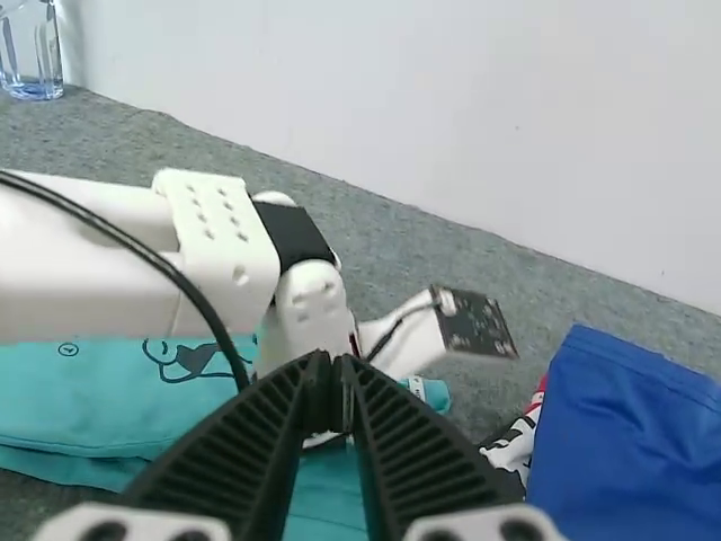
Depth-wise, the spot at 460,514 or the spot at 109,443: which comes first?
That would be the spot at 460,514.
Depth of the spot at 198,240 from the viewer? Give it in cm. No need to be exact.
The spot at 198,240 sits about 15 cm away.
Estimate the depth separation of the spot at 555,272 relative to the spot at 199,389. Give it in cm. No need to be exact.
Approximately 22 cm.
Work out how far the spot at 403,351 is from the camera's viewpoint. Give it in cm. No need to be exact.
Somewhere near 23 cm.
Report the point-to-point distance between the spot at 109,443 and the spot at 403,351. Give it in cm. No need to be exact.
About 20 cm apart.
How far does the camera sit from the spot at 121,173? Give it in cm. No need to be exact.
Maybe 54 cm.
